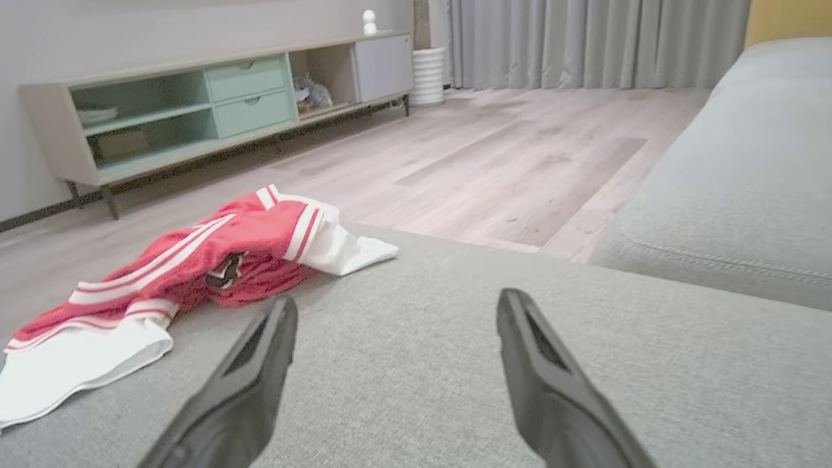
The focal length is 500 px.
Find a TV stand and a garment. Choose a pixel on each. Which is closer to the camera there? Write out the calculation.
TV stand: at (208, 106), depth ~ 210.1 cm
Garment: at (274, 240), depth ~ 38.3 cm
Comparison: 38.3 < 210.1
Closer: garment
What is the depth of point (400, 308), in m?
0.37
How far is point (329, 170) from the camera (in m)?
2.24
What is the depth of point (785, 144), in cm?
70.2
